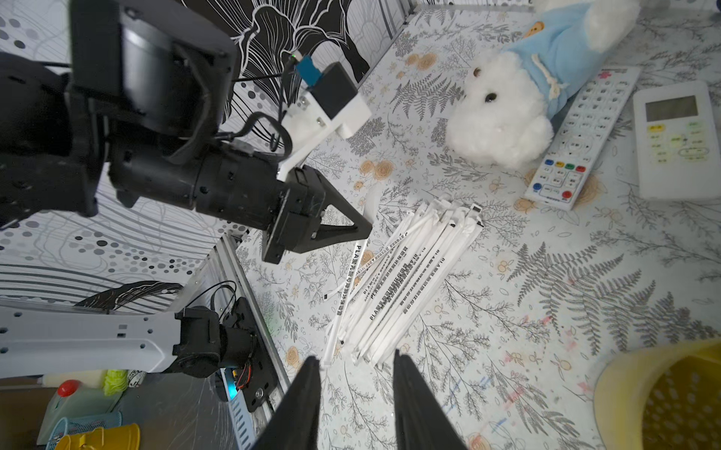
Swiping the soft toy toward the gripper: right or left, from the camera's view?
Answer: Left
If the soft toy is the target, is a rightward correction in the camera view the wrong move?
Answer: No
